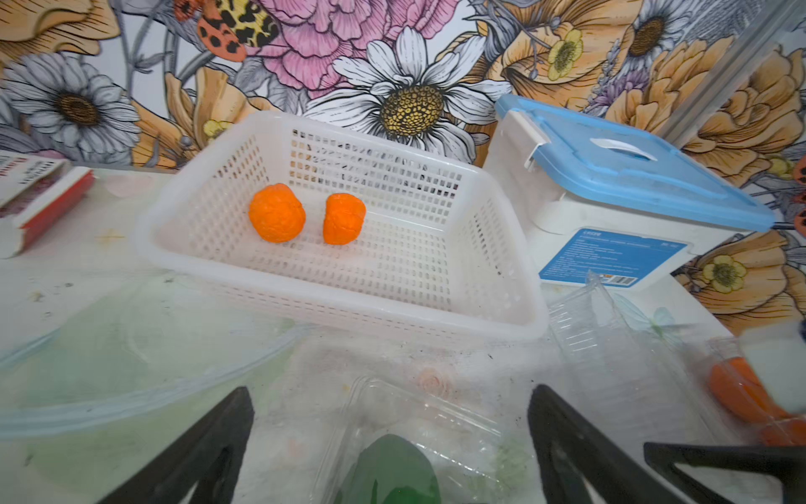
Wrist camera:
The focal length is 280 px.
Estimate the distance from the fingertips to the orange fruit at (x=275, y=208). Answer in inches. Approx. 11.1 inches
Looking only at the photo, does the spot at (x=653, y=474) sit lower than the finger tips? Yes
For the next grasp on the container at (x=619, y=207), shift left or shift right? Right
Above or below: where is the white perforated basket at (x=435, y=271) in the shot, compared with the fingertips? Above
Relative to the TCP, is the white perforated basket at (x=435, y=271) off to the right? Yes
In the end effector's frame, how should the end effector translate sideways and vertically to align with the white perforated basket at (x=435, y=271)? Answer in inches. 2.2 inches to the right, 4.8 inches down
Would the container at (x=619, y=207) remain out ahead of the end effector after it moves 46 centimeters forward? No
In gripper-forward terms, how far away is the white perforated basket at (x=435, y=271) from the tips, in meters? Approx. 0.273 meters
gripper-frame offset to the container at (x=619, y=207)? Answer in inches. 10.2 inches to the right, 0.9 inches down, 9.6 inches forward
